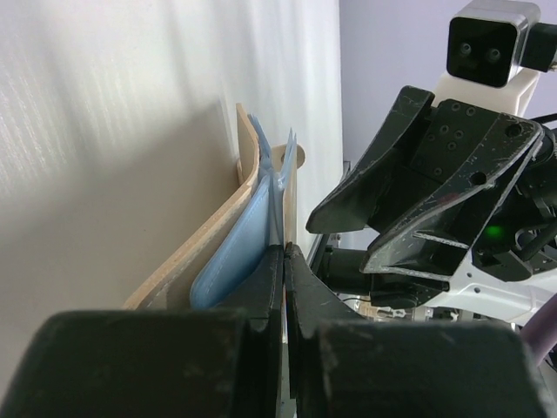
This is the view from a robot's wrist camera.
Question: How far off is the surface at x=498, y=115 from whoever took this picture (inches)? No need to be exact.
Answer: Around 8 inches.

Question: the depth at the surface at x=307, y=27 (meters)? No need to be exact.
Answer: About 0.38 meters from the camera.

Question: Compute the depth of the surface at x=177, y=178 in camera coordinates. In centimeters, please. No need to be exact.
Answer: Somewhere near 17 centimeters.

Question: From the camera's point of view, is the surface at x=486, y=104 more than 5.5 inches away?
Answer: Yes

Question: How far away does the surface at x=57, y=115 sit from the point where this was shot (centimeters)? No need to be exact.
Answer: 11 centimeters.

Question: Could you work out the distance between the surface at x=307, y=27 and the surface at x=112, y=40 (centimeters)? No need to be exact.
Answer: That's roughly 30 centimeters.

